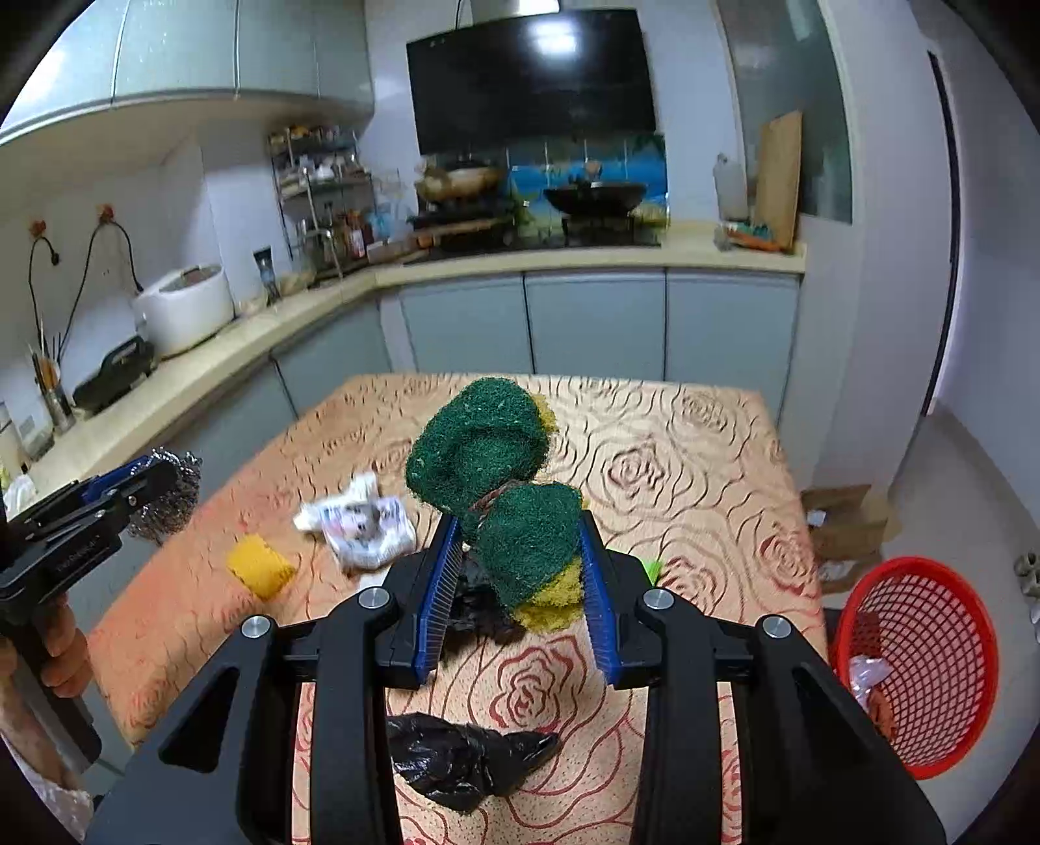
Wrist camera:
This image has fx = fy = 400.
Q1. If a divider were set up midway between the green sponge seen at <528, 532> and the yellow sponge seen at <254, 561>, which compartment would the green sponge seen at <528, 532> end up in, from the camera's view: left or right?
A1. right

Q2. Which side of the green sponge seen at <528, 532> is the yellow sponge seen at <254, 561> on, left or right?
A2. left

